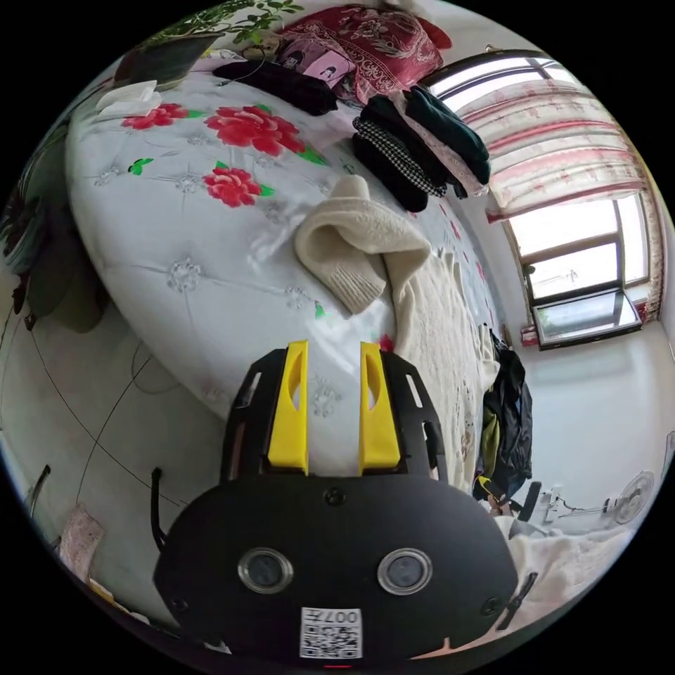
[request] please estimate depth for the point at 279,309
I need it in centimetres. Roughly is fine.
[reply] 22 centimetres
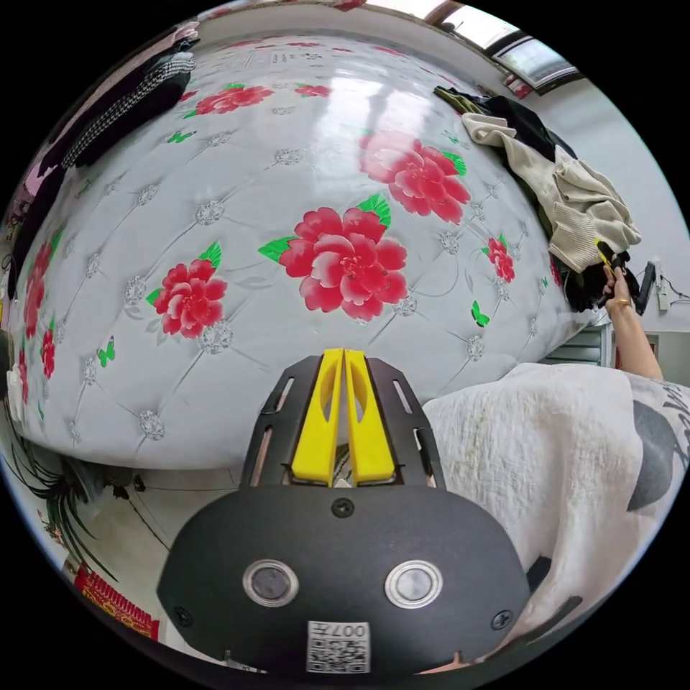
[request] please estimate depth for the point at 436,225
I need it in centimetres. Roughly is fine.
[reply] 25 centimetres
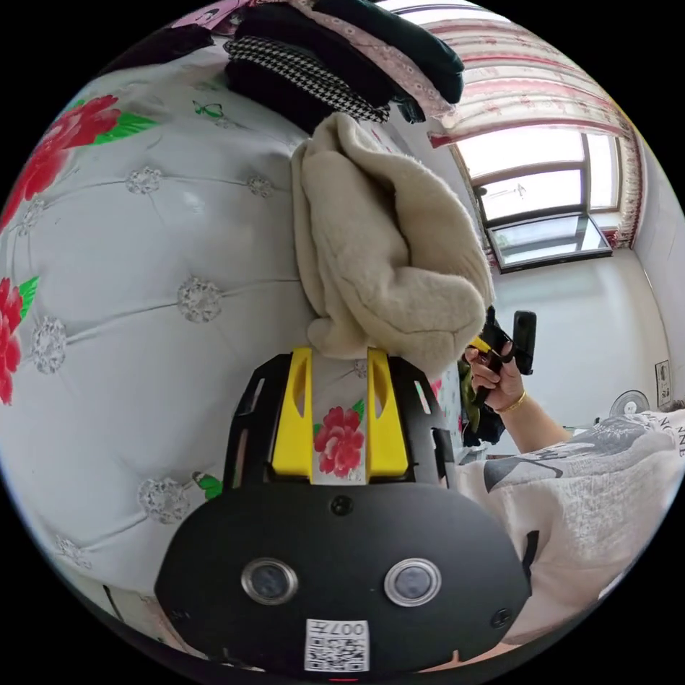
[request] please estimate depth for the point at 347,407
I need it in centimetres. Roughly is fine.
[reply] 25 centimetres
